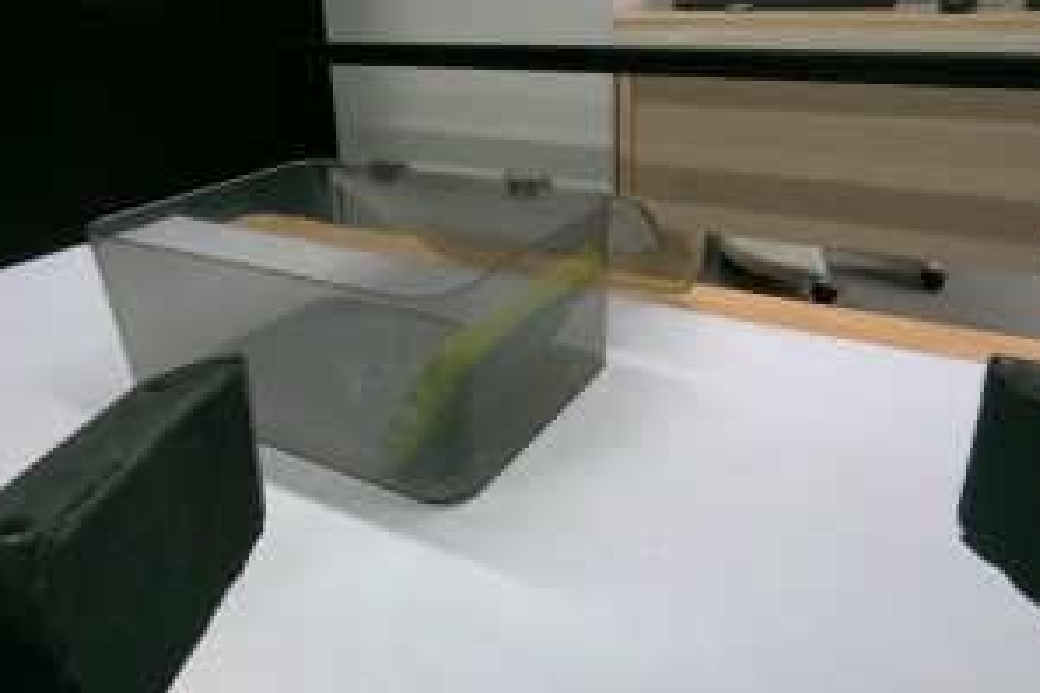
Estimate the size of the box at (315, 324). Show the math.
Real span ≈ 25.2 cm
Endpoints: (114, 307), (602, 349)
Span in the image = √((602 - 114)² + (349 - 307)²) = 490 px
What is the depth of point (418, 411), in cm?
30.6
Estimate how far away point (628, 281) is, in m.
0.547
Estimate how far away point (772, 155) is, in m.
1.452
